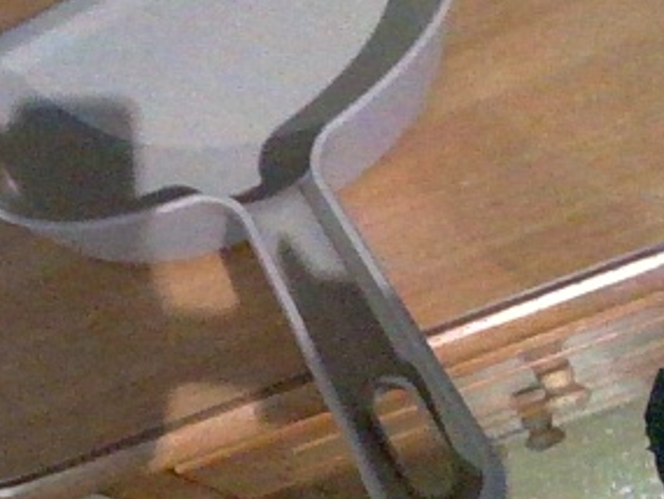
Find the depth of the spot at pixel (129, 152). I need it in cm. 38.1 centimeters
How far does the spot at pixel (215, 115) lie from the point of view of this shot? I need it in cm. 38.1 centimeters
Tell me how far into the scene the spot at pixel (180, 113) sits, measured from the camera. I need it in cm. 38.5 centimeters
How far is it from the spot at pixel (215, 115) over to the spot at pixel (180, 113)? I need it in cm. 1.6 centimeters
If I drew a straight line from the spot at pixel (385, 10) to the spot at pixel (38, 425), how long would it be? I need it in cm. 21.4 centimeters
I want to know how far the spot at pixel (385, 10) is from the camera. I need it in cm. 38.4 centimeters
